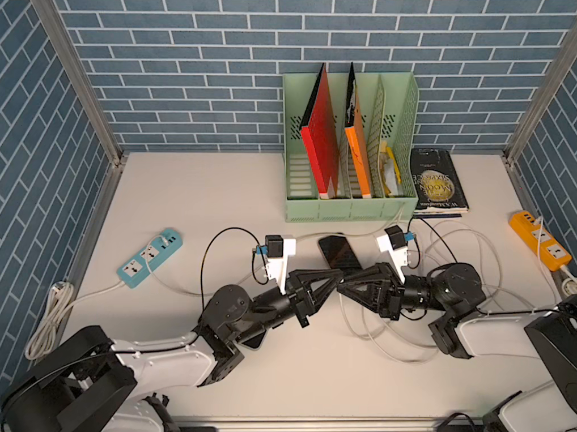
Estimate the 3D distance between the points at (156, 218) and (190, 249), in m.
0.139
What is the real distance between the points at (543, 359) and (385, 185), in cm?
66.5
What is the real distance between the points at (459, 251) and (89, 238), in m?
0.953
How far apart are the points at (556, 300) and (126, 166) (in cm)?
116.0
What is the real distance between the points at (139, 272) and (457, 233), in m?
0.781
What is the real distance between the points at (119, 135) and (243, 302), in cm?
83.0
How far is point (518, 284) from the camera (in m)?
0.977
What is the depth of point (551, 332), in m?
0.485
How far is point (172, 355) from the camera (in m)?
0.548
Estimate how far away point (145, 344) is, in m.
0.532
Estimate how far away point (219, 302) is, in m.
0.613
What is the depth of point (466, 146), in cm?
127.3
